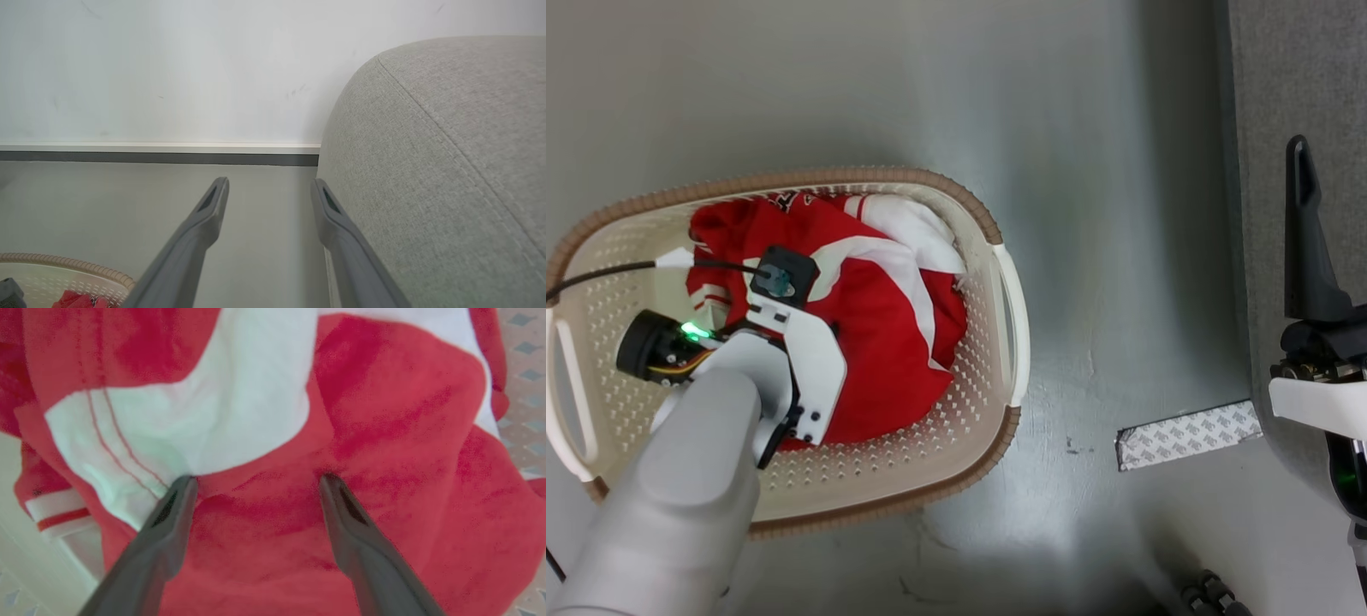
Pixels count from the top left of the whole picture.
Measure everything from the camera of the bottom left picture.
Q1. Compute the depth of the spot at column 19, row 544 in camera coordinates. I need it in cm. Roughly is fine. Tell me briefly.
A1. The depth is 16 cm.

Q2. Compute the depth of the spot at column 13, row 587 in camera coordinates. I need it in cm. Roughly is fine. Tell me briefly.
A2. The depth is 15 cm.

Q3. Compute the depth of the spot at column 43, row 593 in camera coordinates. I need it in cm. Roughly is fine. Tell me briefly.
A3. The depth is 16 cm.

